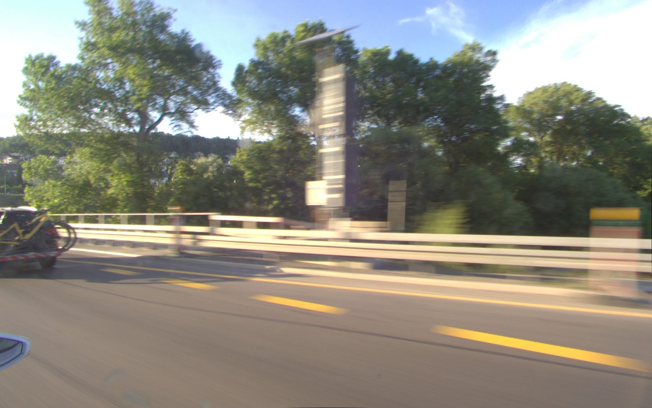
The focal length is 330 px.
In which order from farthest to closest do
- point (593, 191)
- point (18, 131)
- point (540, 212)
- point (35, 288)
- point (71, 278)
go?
point (540, 212), point (593, 191), point (18, 131), point (71, 278), point (35, 288)

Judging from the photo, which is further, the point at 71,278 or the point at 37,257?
the point at 71,278

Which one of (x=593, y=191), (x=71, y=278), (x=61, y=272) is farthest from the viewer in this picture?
(x=593, y=191)

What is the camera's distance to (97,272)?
8.12 meters

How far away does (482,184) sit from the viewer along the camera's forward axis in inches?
1611

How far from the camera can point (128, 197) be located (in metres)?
35.1

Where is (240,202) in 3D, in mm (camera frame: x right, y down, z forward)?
(-9451, -877, 36890)

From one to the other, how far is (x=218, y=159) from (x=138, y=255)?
65327 mm

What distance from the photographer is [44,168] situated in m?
36.2

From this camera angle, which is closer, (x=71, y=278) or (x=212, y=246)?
(x=71, y=278)

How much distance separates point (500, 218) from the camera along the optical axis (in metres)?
38.0

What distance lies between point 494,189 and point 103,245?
37096mm

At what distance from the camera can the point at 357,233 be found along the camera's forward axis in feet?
26.1

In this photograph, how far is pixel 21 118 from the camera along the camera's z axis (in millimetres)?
32399

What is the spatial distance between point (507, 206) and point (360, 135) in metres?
35.2

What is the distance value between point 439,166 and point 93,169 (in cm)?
3760

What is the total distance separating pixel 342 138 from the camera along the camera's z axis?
8800mm

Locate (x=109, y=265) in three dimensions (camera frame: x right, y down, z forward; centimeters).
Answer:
(-593, 145, 913)

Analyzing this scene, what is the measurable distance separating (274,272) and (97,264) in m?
5.37

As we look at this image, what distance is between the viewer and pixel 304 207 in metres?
41.1

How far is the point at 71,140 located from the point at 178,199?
1408 centimetres

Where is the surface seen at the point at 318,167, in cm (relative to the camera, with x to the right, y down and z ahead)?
(-114, -585, 4737)

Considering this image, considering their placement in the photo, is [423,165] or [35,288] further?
[423,165]
